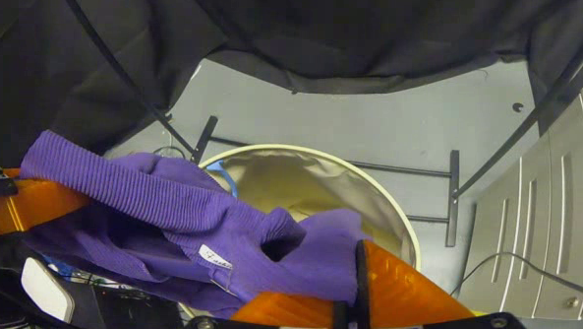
Depth to the point at <508, 99>, please. [inches] Just the number. -> 33.8
Which is at less depth: the point at <458, 280> or the point at <482, 98>? -> point at <458, 280>
Could you estimate how far the point at <565, 244> is from the camera? [inches] Just the number. -> 11.4
